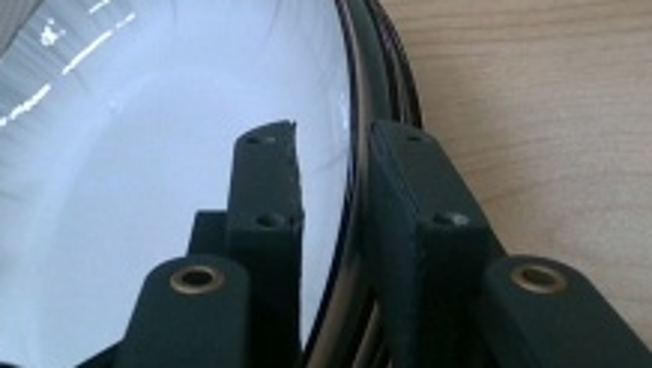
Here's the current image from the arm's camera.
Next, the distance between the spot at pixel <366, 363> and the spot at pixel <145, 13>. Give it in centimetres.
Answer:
14.1
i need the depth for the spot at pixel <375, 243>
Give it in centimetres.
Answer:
8.9
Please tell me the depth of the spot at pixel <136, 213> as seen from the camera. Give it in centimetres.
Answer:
19.4
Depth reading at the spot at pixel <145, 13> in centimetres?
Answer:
19.6
